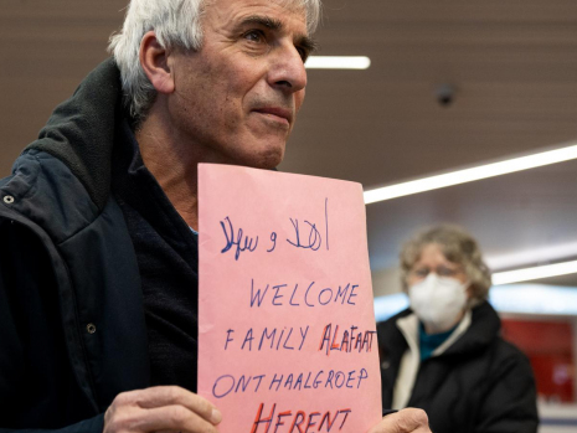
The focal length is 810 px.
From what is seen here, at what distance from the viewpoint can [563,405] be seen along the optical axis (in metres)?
14.3

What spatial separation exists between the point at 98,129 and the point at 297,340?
0.42m

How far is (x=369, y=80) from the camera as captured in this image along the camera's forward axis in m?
6.41

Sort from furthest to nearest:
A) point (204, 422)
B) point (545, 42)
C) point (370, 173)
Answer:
1. point (370, 173)
2. point (545, 42)
3. point (204, 422)

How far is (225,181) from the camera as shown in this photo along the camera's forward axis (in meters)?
0.94

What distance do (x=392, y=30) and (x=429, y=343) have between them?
3.34 metres

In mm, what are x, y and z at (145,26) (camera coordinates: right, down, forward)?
(-221, -294, 1251)

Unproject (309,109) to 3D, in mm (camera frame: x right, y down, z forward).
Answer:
(184, -932, 7045)

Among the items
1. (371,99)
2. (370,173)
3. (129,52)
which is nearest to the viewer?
(129,52)

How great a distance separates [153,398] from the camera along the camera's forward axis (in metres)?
0.82

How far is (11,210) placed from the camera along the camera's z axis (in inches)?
36.2

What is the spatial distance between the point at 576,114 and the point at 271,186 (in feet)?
21.6

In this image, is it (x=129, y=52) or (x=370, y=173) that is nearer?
(x=129, y=52)

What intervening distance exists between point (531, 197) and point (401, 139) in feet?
9.16

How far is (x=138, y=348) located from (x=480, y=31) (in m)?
5.03

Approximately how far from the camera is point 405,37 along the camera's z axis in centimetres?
566

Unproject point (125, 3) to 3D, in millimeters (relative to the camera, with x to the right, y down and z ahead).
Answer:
(-1069, -1403, 5311)

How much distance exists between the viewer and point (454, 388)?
2.42m

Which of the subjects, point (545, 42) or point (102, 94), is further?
point (545, 42)

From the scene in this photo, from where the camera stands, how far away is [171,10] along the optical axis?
1200 millimetres

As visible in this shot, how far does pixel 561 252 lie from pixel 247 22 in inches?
512

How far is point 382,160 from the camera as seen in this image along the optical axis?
28.3 feet
